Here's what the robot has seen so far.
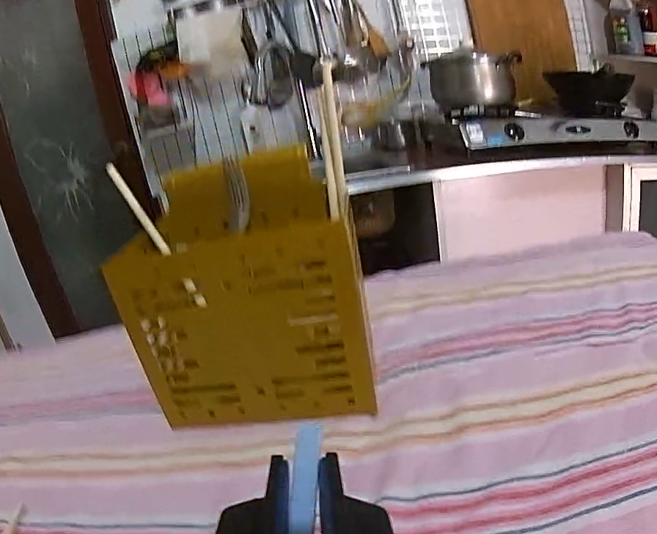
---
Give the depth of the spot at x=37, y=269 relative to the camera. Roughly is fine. Roughly 155 cm
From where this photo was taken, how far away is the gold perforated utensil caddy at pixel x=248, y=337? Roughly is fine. Roughly 26 cm
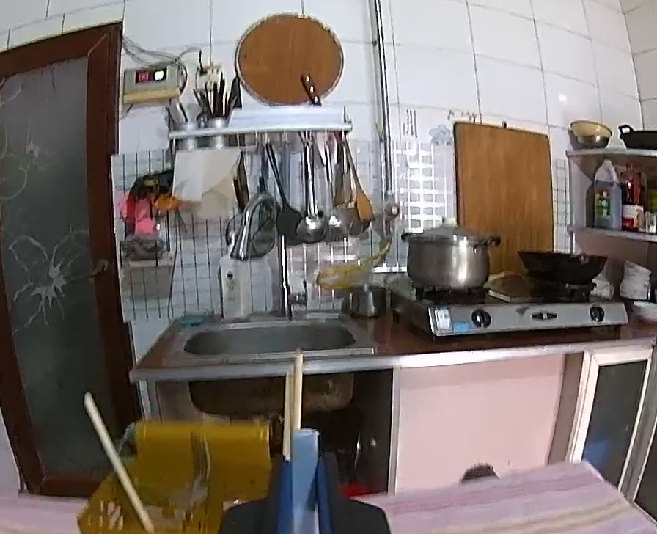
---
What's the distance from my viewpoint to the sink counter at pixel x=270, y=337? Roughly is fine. Roughly 123 cm
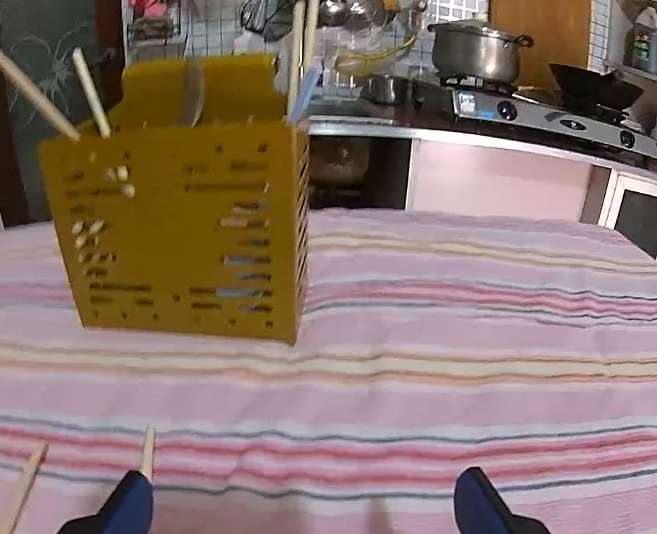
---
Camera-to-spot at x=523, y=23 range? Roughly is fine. Roughly 134 cm
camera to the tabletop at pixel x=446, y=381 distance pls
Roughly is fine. Roughly 23 cm
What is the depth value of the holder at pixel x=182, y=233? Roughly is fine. Roughly 24 cm
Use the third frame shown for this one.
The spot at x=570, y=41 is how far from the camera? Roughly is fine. Roughly 137 cm
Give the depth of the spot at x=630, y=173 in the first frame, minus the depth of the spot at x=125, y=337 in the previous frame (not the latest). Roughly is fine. -46 cm
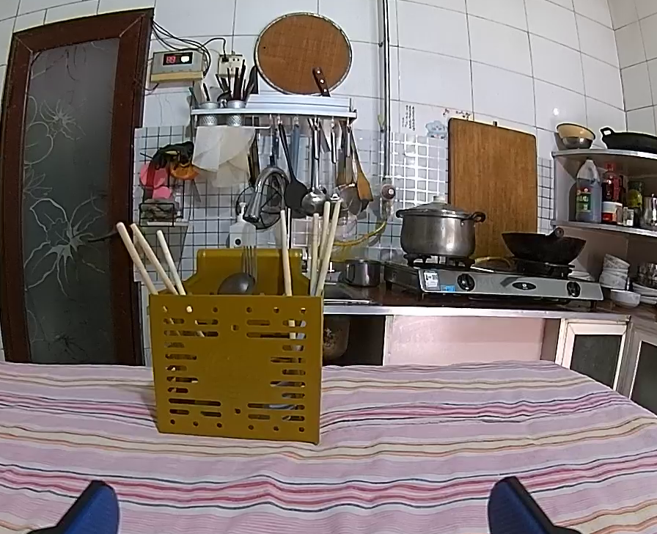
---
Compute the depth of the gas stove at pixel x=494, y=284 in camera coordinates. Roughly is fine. Roughly 129 cm
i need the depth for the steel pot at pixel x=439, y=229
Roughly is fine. Roughly 135 cm
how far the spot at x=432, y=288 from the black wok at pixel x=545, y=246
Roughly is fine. Roughly 50 cm
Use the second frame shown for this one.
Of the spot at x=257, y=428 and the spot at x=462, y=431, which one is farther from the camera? The spot at x=462, y=431
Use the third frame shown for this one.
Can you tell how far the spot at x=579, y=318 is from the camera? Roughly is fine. Roughly 29 cm
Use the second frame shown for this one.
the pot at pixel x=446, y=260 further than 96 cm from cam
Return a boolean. True
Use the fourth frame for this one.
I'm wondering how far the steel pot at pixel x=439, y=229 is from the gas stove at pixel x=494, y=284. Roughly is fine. Roughly 23 cm
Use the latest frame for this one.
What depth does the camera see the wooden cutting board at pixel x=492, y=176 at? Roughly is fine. Roughly 178 cm
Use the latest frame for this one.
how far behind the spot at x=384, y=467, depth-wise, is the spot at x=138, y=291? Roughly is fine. Roughly 129 cm
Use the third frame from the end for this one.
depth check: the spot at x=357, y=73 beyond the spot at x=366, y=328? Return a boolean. True
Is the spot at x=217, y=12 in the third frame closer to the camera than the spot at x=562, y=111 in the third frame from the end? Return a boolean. True
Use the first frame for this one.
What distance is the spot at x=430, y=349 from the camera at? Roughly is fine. Roughly 32 cm
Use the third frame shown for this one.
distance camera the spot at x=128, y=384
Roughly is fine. Roughly 22 cm
